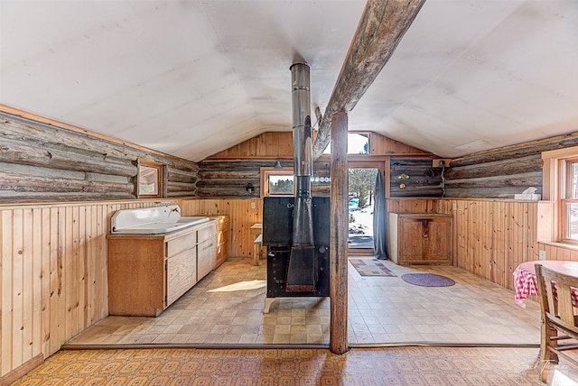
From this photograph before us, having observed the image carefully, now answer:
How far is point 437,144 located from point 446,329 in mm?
3509

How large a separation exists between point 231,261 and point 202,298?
1873 millimetres

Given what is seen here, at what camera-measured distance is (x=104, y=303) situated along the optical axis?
2949 millimetres

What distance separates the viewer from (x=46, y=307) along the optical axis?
88.8 inches

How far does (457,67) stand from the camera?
2576mm

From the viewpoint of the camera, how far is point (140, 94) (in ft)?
8.30

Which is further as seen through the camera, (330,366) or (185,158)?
(185,158)

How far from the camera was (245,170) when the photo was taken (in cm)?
585

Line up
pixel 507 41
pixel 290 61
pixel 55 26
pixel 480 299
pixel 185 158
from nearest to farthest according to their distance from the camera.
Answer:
pixel 55 26, pixel 507 41, pixel 290 61, pixel 480 299, pixel 185 158

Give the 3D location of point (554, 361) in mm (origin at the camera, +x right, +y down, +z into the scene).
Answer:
(2158, 1371, 2094)

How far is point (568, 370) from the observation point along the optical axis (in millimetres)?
2109

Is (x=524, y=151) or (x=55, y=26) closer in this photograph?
(x=55, y=26)

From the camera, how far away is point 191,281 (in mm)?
3738

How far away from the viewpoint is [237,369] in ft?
6.97

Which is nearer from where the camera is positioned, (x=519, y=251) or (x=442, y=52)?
(x=442, y=52)

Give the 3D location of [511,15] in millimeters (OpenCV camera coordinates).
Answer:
(1609, -1283, 1859)

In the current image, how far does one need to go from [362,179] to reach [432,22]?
926 cm

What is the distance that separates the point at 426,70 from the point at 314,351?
304cm

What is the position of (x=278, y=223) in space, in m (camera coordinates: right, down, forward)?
(-0.12, 0.35, 3.01)

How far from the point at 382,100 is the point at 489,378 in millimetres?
3343

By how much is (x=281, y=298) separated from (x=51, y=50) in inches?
134

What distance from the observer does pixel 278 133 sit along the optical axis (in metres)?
5.79

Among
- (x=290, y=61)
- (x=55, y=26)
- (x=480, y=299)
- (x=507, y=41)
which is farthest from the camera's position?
(x=480, y=299)
